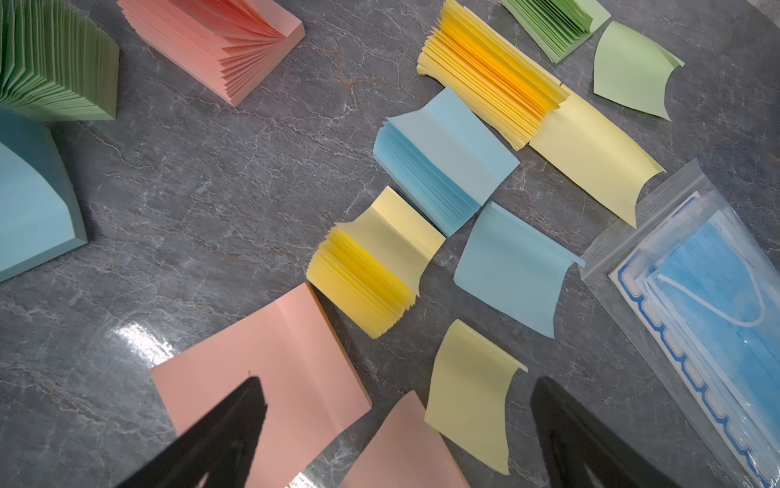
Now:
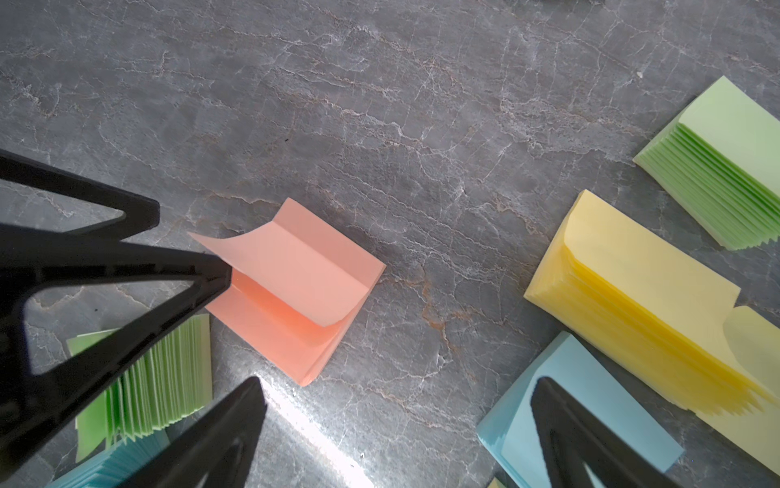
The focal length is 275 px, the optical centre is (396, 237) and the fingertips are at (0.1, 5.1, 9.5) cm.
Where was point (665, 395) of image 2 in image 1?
[505, 134]
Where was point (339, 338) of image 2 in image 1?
[258, 79]
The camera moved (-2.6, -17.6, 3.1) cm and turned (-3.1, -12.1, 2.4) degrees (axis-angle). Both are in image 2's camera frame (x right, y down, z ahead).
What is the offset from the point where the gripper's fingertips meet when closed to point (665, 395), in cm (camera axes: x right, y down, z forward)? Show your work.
Same point in image 1: (505, 134)
Lens distortion: small
Without the rotation = (505, 134) rotated by (3.1, 12.1, -2.4) degrees = (578, 97)
Shift in y = 97 - 395 = -298 px
Pixels from centre = 97 - 237 = -140 px
Depth = (focal length * move down - pixels from centre * move ahead) / shift = (275 * (-17.6) - (-140) * 3.1) / (-298) = (-4840 - (-434)) / (-298) = -4406 / (-298) = 14.8 cm
Right of the camera: about 14.4 cm
Down from the camera: about 8.0 cm
Offset = (right, down, depth) - fingertips = (14.4, 8.0, 14.8) - (0.1, 5.1, 9.5) = (14.3, 2.9, 5.3) cm
Is that point where the fingertips would close? no
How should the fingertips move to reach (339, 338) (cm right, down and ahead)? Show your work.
Same point in image 1: (258, 79)
Lens distortion: small, but non-square pixels can throw off triangulation
Depth by eye: about 17.5 cm
Right of the camera: about -3.6 cm
Down from the camera: about 6.0 cm
Offset = (right, down, depth) - fingertips = (-3.6, 6.0, 17.5) - (0.1, 5.1, 9.5) = (-3.7, 0.9, 8.0) cm
Is that point where the fingertips would close? no
